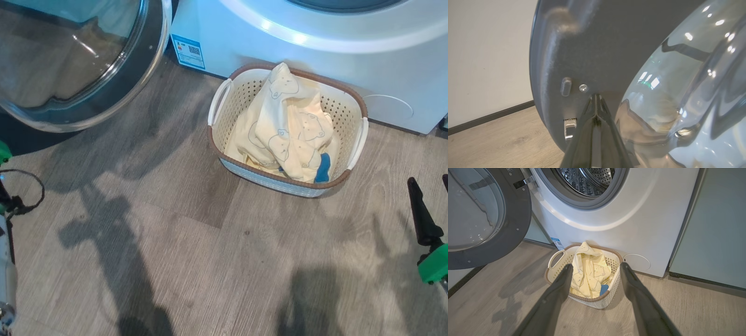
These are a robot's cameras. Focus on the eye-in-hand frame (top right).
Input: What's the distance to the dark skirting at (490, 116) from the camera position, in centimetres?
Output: The dark skirting at (490, 116) has a depth from the camera of 61.2 centimetres.
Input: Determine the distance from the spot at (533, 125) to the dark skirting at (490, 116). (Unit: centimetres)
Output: The segment joining the spot at (533, 125) and the dark skirting at (490, 116) has a length of 24.2 centimetres.
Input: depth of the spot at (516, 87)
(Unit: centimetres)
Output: Measured from the camera, the spot at (516, 87) is 63.6 centimetres away.
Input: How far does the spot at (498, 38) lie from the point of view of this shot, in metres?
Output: Looking through the camera, the spot at (498, 38) is about 0.475 metres away.
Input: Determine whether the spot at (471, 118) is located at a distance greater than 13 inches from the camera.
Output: yes
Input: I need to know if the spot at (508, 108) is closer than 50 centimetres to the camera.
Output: no
